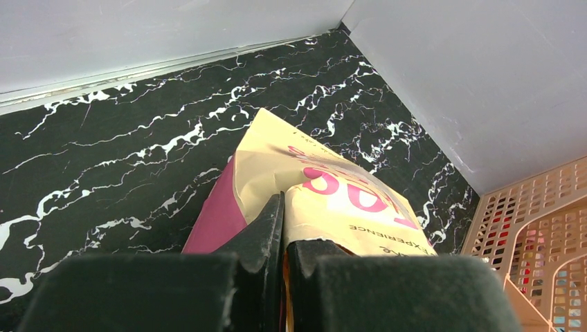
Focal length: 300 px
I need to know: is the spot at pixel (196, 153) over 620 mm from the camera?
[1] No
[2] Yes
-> 1
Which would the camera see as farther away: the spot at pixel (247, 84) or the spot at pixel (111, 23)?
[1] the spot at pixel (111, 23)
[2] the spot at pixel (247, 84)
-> 2
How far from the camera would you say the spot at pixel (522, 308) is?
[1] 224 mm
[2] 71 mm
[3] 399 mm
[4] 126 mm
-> 3
